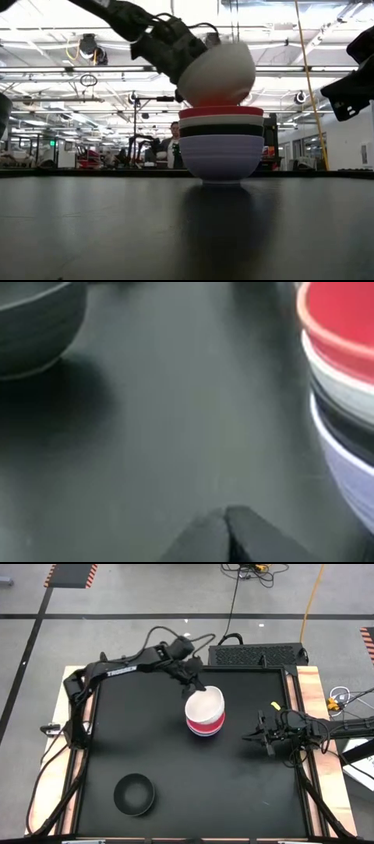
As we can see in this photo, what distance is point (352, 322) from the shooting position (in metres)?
0.247

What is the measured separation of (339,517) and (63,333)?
0.866 ft

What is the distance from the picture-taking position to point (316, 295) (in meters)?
0.227

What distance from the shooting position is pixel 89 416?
405mm

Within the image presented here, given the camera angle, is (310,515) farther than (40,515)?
No

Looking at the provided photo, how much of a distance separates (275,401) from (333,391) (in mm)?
179

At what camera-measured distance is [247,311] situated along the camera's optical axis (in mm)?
498

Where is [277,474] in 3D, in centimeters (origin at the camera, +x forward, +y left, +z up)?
(31.6, -4.6, -2.7)

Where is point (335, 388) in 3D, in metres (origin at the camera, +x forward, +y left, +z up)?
(0.195, -0.047, 0.011)

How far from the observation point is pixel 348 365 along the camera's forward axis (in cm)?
18.5

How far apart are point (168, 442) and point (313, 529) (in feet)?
0.372

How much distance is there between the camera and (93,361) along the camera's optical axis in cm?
47.5

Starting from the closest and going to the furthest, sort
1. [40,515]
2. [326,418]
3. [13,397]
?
[326,418] → [40,515] → [13,397]

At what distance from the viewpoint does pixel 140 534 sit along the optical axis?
11.78 inches

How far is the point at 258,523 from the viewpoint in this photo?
9.5cm

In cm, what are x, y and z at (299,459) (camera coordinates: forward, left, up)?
(32.3, -5.9, -2.0)

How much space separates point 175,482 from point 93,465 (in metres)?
0.058

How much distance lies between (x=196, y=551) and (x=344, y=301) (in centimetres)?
18.3

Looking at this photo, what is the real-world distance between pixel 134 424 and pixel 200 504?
9.6 centimetres

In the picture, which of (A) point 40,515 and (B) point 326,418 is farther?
(A) point 40,515

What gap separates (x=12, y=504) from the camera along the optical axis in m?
0.341

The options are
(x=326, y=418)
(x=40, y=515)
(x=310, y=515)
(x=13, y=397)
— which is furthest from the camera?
(x=13, y=397)
